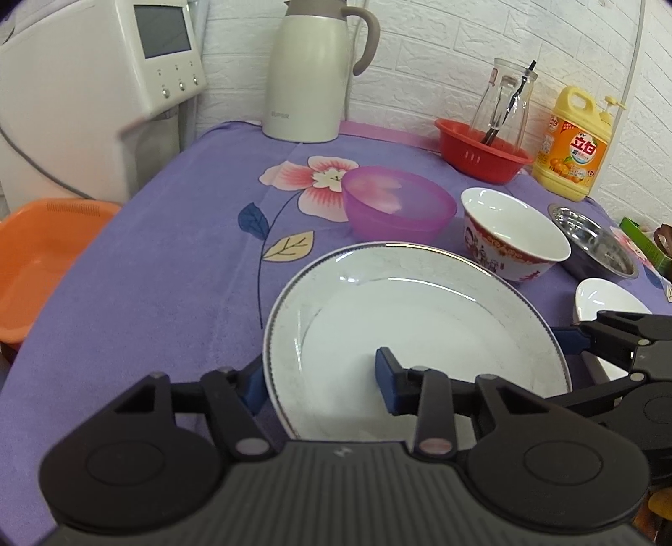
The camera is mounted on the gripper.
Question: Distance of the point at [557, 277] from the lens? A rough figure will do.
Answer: About 29 cm

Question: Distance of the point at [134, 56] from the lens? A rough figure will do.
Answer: About 26 cm

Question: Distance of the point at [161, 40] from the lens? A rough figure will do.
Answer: About 30 cm

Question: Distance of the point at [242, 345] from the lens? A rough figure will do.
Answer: About 17 cm

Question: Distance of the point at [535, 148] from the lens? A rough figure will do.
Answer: About 58 cm

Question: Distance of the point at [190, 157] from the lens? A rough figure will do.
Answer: About 36 cm

